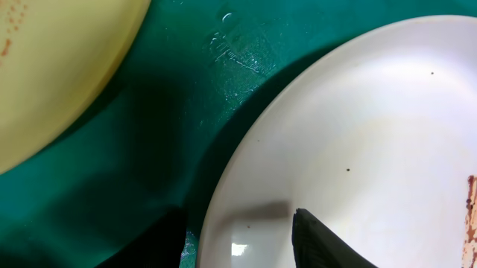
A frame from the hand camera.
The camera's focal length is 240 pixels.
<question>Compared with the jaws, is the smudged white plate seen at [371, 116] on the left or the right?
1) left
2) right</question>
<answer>2) right</answer>
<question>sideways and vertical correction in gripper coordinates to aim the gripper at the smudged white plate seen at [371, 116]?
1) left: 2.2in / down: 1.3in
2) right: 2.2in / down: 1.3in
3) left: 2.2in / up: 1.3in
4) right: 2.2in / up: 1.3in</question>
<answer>4) right: 2.2in / up: 1.3in</answer>
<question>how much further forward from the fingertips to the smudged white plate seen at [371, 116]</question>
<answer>1.0in</answer>
